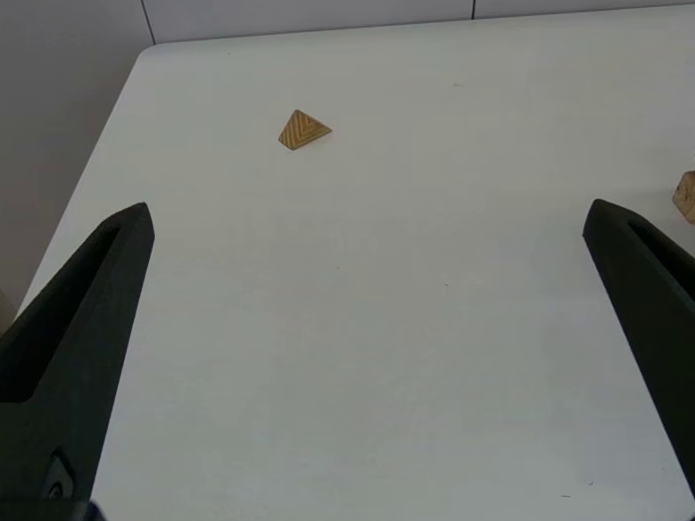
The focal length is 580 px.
Operator: Which is farther away in this picture, the surface at (232, 210) or the surface at (624, 451)?
Robot: The surface at (232, 210).
Operator: Check: the surface at (126, 200) nearer than 30 centimetres to camera? Return a boolean.
Robot: False
Operator: Depth ordering question: the surface at (20, 71) in front of the surface at (374, 442) relative to the camera? Return a boolean.
Robot: False
